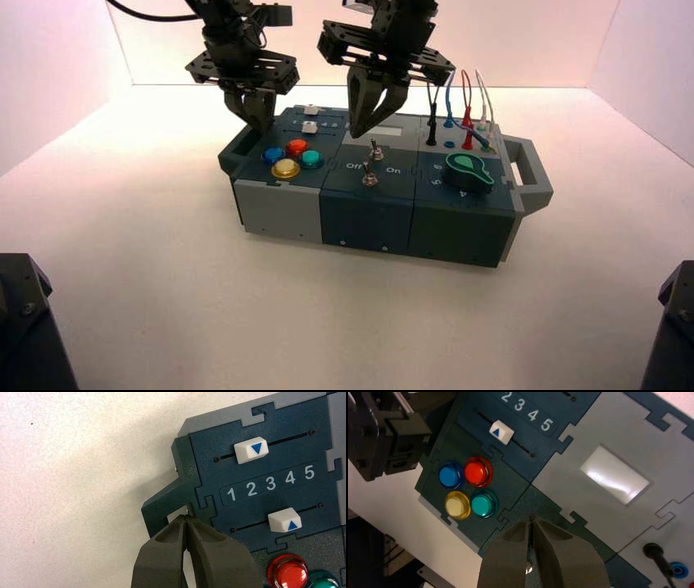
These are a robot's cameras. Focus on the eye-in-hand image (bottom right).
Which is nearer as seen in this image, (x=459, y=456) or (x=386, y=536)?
(x=459, y=456)

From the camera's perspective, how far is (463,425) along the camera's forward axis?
6.91 inches

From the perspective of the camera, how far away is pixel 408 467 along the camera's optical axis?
0.351 ft

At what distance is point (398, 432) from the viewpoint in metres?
0.08

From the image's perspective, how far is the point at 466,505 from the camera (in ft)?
0.62

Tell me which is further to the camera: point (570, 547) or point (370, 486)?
point (370, 486)

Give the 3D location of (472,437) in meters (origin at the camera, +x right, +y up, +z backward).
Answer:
(-0.047, 0.052, -0.175)

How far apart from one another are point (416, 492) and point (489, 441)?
23.2cm

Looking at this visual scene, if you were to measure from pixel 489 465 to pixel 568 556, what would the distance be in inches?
4.91

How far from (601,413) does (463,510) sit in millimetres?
160

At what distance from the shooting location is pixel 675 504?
0.442 ft

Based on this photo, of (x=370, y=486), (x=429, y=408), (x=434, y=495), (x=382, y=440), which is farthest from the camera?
(x=370, y=486)

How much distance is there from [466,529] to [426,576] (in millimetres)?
412

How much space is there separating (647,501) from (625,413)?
0.238 ft

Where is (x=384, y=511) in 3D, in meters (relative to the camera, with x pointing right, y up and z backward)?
(-0.286, -0.048, -0.365)

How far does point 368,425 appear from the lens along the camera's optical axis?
7.6 centimetres

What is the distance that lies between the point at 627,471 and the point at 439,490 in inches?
7.59

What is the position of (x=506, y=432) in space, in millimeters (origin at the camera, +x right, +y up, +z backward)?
(-12, 49, -149)

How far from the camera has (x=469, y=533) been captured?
0.20 meters

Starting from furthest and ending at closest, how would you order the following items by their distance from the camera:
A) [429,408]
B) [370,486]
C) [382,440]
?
[370,486], [429,408], [382,440]

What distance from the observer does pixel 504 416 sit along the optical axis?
161 millimetres

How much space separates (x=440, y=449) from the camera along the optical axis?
190 millimetres

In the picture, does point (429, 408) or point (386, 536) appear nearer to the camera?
point (429, 408)
